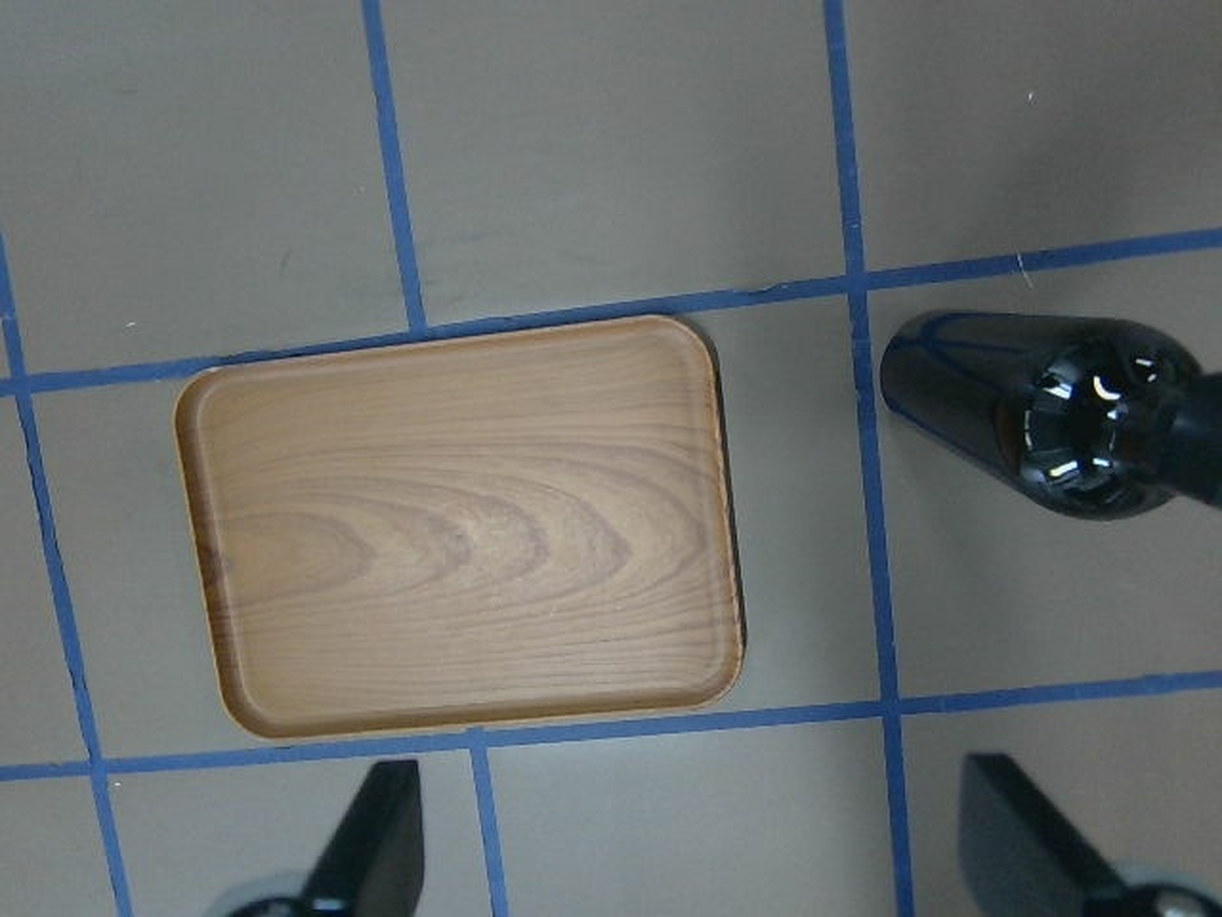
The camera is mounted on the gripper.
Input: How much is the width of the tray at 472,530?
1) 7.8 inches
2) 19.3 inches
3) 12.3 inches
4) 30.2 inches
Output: 3)
